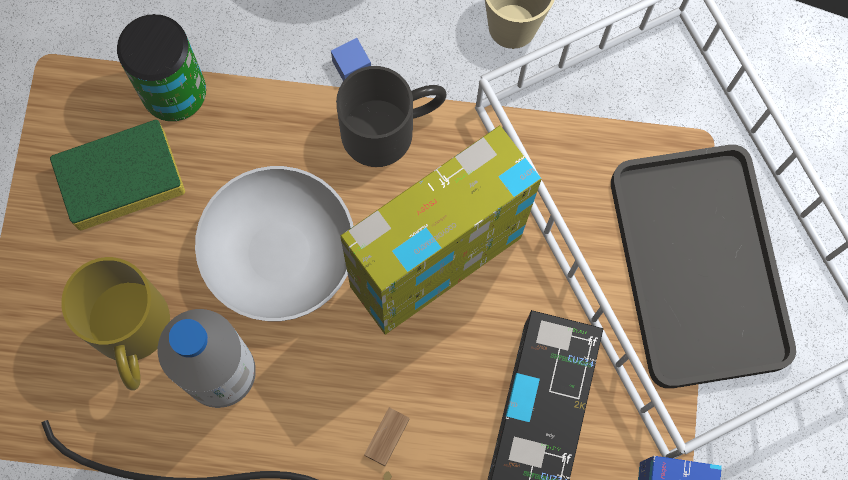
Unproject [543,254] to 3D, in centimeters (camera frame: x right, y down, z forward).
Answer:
(11.8, 1.4, 129.8)

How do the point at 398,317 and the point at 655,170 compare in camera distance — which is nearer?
the point at 398,317

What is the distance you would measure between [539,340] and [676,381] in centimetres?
14.8

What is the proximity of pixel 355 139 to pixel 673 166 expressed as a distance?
32.3cm

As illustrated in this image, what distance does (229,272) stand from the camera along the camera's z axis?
127.9 cm

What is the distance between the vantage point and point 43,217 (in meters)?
1.300

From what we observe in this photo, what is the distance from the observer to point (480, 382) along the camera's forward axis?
1266 mm

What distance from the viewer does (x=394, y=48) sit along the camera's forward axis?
134.9cm

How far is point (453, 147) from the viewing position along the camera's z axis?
4.343 ft

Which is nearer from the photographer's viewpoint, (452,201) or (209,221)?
(452,201)

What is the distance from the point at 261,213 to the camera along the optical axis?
1.299 m

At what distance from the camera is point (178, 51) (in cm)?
121.5

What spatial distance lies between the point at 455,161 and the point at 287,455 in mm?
343

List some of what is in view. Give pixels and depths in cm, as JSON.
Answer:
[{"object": "sponge", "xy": [117, 175], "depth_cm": 127.6}, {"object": "box", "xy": [440, 229], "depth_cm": 109.0}]

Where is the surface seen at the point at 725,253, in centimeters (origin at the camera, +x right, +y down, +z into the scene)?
(29.7, 1.3, 129.8)

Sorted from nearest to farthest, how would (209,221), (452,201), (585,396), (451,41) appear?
(452,201), (585,396), (209,221), (451,41)

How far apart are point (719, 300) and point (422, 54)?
0.387 meters

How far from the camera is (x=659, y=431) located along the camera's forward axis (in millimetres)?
1257
